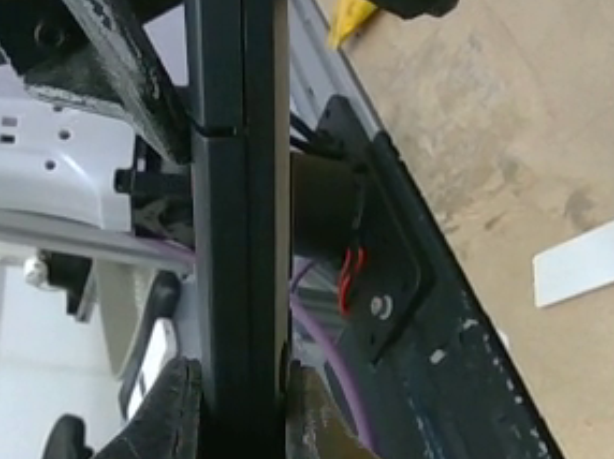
Which is further into the scene, point (406,299) or point (132,71)?
Point (406,299).
Point (454,26) is how far from the camera?
47.7 centimeters.
What's the distance to point (439,116) from the camera position?
47.4 centimeters.
In the actual world, point (67,372) is how far from point (406,299)?
249.9 centimeters.
Estimate how far from the lens point (282,400) is.
11.7 centimeters.
How far off is point (537,142) from whoever took this picture?
39.0 centimeters.
Work out how far point (67,372) is from the camera's viewpoint.
275.6 centimeters.
